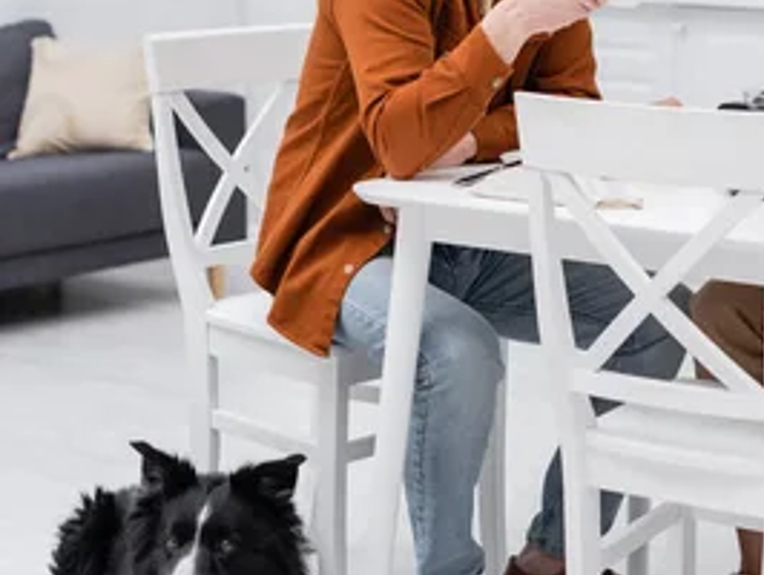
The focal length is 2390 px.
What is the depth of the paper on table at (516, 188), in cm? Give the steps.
Opposite edges: (482, 177), (641, 209)
Physical span ≈ 20.5 cm
Apparent span = √((641 − 482)² + (209 − 177)²) = 162 px
Depth = focal length × physical span / apparent span = 2390 × 20.5 / 162 = 302.4 cm
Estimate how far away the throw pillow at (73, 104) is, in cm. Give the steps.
Opposite edges: (23, 104), (149, 104)
Physical span ≈ 31.4 cm
Apparent span = 149 − 23 = 126 px
Depth = focal length × physical span / apparent span = 2390 × 31.4 / 126 = 595.6 cm
